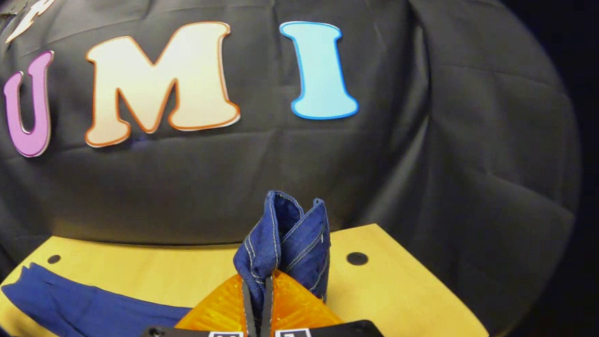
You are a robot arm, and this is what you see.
Operator: Given the spot at pixel (194, 82) and the spot at pixel (287, 129), return the one farther from the camera. Reply in plain English.
Robot: I'd go with the spot at pixel (287, 129).
Operator: Given the spot at pixel (96, 65) and the spot at pixel (362, 235), return the one farther from the camera. Reply in plain English.
Robot: I'd go with the spot at pixel (362, 235).
Operator: Given the spot at pixel (228, 41) and the spot at pixel (165, 211), return the one farther from the camera. Reply in plain English.
Robot: I'd go with the spot at pixel (165, 211).
